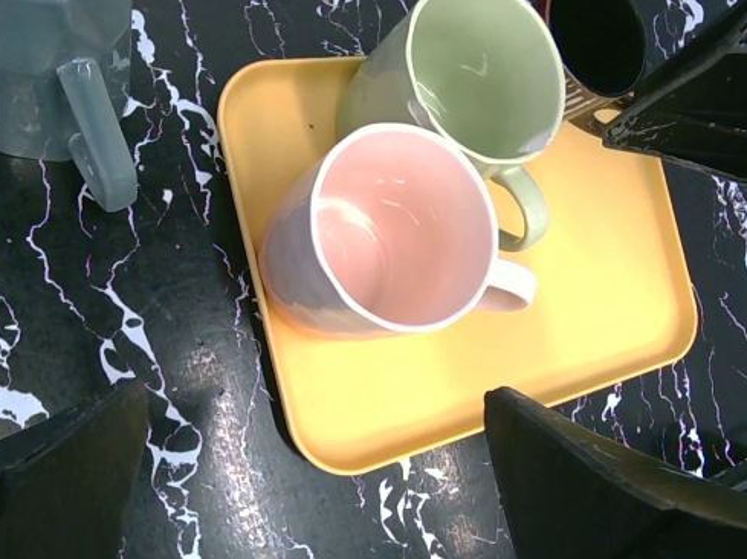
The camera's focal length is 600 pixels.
1. How far past the fingertips, in the pointing direction, is the grey-teal mug at (x=26, y=26)? (in inches) No need to be exact. Reply in plain English.
Around 4 inches forward.
2. Relative to my gripper, is the handle at (x=98, y=148) on the left or the right? Reply in plain English.
I'd say left.
3. How far forward must the end effector still travel before its fingertips draw even with the handle at (x=98, y=148)? (in inches) No need to be exact. Reply in plain English.
4 inches more.
